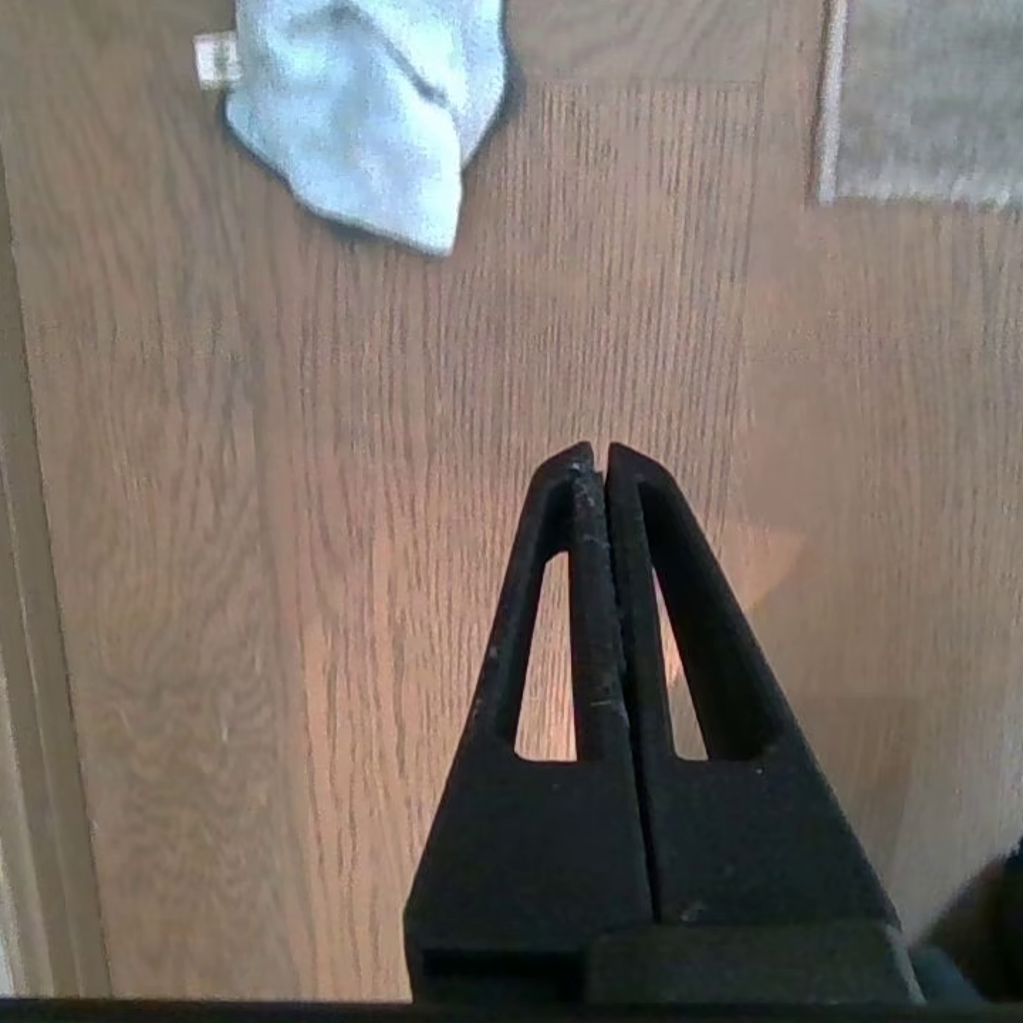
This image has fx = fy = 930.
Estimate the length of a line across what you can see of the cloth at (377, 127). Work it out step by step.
Actual size ≈ 12.6 cm
Edge pixels: (230, 127), (489, 127)
Size in pixels = 489 - 230 = 259 px
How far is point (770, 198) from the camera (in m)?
0.46
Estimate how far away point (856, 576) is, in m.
0.52
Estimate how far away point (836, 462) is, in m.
0.50
